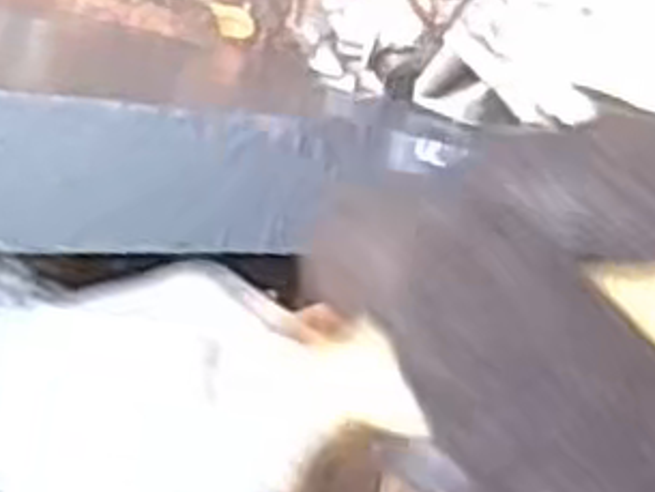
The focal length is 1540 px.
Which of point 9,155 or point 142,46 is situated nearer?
point 9,155

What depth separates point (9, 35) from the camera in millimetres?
1020

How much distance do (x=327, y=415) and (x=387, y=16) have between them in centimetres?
30.3

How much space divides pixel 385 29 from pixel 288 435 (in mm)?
301

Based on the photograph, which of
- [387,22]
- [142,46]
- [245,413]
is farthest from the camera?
[142,46]

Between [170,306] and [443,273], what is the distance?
6.3 centimetres

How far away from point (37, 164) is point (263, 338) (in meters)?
0.343

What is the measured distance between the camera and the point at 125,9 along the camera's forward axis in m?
0.994

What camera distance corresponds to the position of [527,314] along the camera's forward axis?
207mm

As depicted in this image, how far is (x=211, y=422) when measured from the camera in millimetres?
253

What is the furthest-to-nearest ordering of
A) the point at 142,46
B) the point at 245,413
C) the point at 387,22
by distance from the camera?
the point at 142,46, the point at 387,22, the point at 245,413

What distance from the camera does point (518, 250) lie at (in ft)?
0.694

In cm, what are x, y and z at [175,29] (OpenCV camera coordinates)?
(-9.7, -13.9, 99.0)

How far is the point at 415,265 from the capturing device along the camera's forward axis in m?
0.213

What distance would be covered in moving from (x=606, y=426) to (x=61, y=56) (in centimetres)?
84.7

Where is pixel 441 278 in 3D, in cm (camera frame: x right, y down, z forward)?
(1.6, 0.4, 21.1)

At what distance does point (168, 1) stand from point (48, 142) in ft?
1.412

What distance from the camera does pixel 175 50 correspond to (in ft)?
3.254

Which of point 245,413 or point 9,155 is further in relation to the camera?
point 9,155

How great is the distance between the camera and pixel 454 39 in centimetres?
51.4

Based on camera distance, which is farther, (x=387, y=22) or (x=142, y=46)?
(x=142, y=46)

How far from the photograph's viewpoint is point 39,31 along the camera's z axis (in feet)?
3.309

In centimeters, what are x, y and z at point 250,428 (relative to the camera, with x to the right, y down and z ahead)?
(-1.2, 2.9, 24.9)
